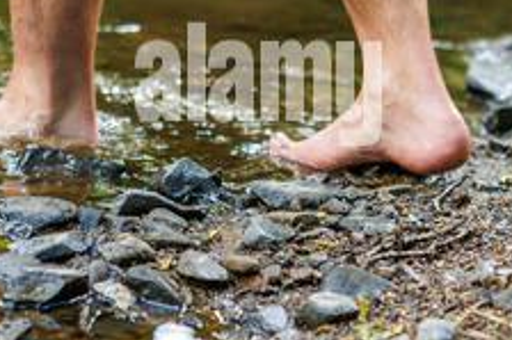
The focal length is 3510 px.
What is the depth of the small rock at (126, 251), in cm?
334.2
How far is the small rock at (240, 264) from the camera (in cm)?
334.1
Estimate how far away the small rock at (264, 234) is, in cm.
341.3
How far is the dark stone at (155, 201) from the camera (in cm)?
348.1
